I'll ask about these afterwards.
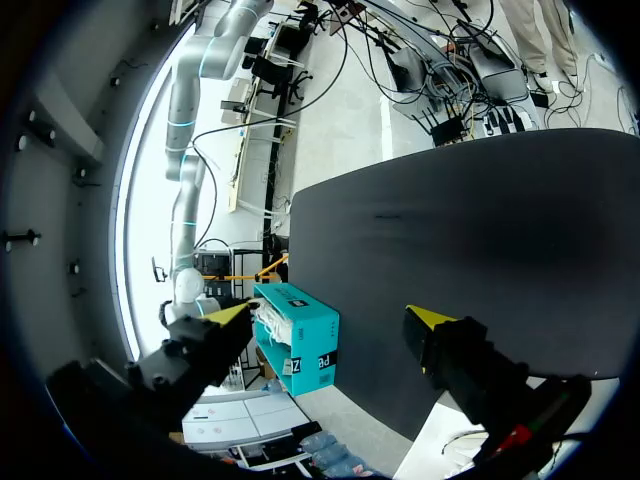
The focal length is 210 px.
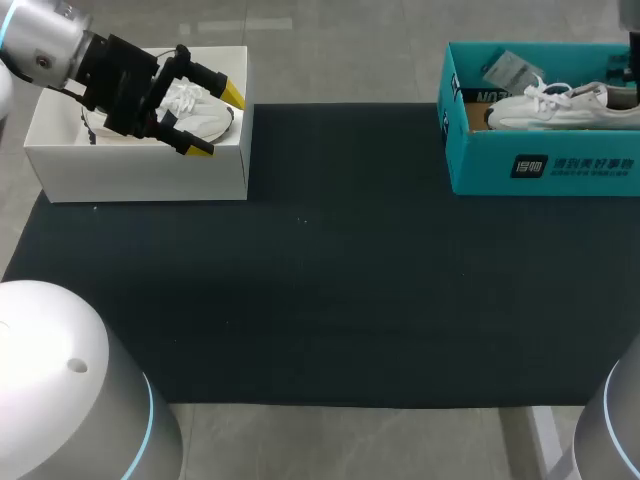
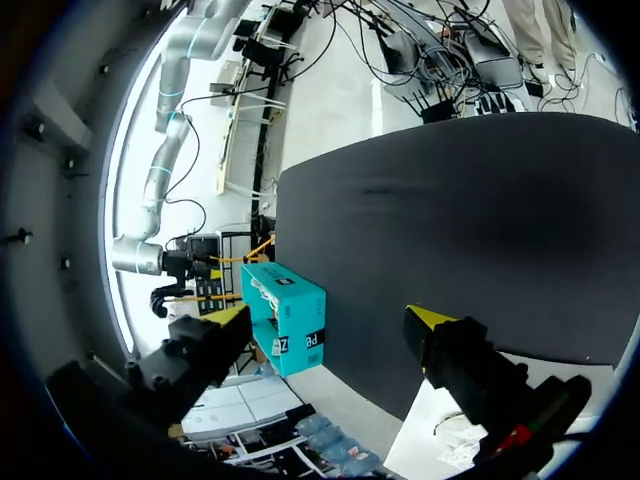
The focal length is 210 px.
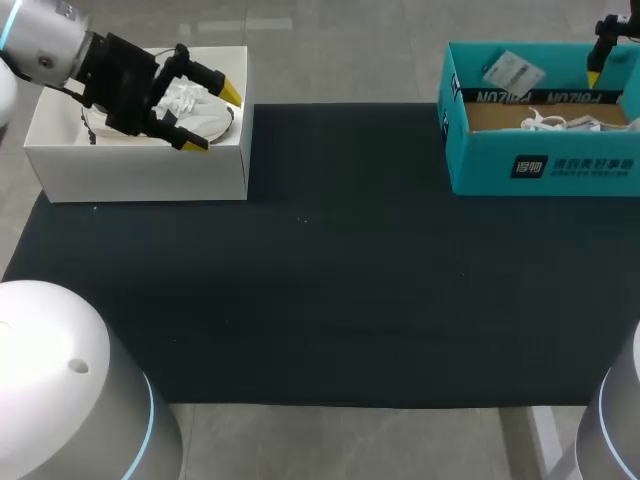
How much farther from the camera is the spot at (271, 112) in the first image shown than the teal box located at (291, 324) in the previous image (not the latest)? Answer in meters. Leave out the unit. 2.85
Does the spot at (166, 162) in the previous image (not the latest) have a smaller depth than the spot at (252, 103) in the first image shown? yes
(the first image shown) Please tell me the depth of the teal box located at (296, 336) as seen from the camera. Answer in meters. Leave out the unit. 0.51
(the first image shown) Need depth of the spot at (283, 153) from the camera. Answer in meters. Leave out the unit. 3.25
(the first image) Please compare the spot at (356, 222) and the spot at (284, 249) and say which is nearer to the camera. spot at (356, 222)
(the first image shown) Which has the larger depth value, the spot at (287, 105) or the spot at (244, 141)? spot at (287, 105)
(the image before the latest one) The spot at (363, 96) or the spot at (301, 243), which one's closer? spot at (301, 243)
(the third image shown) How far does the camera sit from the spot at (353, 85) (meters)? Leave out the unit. 1.59
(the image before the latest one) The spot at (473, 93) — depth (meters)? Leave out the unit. 0.68
